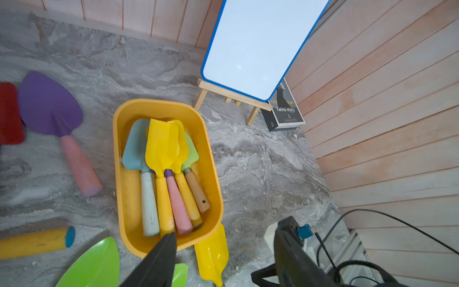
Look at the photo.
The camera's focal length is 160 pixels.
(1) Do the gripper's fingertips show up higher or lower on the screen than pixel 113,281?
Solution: higher
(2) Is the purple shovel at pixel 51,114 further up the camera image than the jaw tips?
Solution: yes
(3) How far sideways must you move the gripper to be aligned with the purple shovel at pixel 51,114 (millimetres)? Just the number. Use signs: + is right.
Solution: -283
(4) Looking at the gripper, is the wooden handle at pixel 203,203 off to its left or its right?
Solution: left
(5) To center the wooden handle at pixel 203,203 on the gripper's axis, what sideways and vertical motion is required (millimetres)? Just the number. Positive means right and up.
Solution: -42, -144
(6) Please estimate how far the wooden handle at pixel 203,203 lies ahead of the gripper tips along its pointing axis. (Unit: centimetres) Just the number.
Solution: 16.8
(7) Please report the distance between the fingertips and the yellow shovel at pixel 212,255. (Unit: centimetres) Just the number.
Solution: 25.5
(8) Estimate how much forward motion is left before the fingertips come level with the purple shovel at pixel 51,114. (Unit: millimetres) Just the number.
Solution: 194
